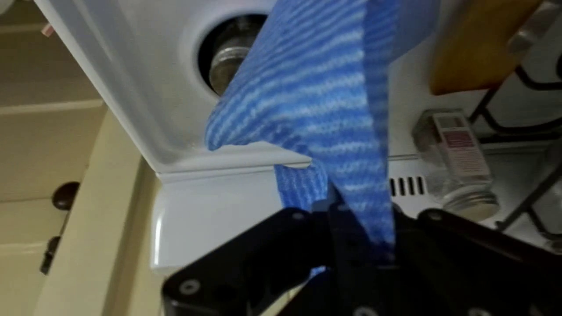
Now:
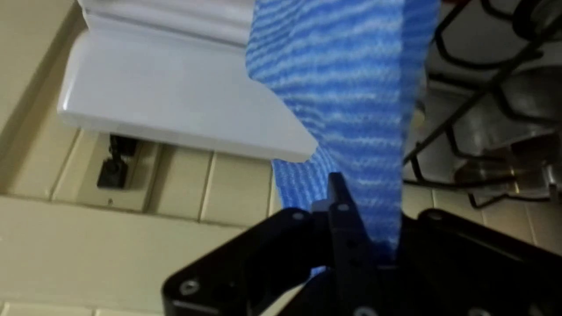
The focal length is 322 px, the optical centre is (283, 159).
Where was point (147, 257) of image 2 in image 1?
out of view
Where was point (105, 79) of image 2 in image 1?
[187, 230]
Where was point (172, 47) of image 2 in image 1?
[236, 184]
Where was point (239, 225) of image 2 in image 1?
out of view
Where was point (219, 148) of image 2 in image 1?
hidden
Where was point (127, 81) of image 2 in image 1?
[205, 227]
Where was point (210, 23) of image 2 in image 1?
[264, 156]
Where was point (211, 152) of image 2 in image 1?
hidden
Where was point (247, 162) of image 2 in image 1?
hidden
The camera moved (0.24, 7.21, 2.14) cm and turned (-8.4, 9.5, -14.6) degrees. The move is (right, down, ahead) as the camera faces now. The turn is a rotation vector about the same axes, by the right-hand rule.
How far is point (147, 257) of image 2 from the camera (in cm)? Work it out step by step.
In image 1: out of view, so can't triangulate
Depth ≈ 35.5 cm
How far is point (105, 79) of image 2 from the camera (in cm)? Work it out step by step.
In image 1: (187, 230)
Lens distortion: small
Corrected for the turn = (187, 230) rotated by (8.4, -9.5, 14.6) degrees = (118, 151)
Shift in y = 151 - 79 = 72 px
Pixels from centre = 151 - 159 = -8 px
Depth = (focal length × move down - pixels from centre × move ahead) / shift = (322 × 7.21 - (-8) × 2.14) / 72 = (2321.62 - (-17.12)) / 72 = 2338.74 / 72 = 32.5 cm
